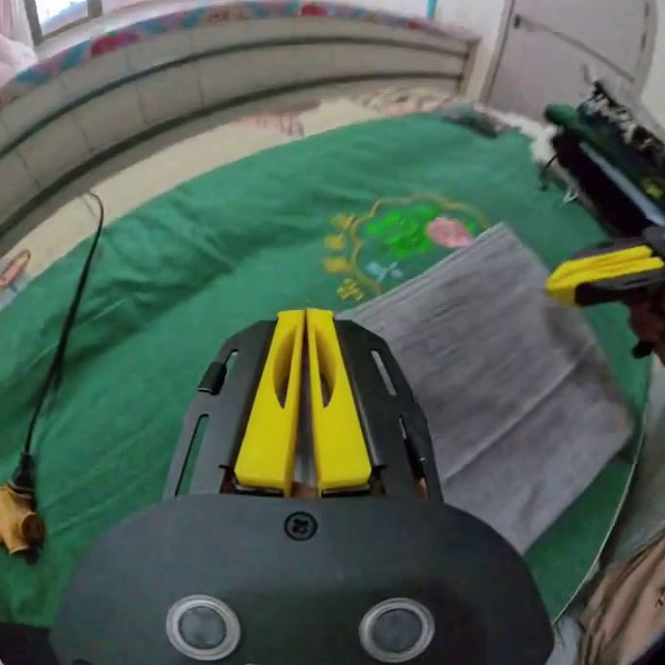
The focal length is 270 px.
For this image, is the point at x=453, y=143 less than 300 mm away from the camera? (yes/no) no
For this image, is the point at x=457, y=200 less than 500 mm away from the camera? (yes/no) yes
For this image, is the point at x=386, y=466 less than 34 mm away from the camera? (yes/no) no
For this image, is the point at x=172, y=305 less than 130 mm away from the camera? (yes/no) no
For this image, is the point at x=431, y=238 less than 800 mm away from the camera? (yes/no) yes
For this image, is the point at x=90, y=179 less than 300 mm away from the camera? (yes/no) no
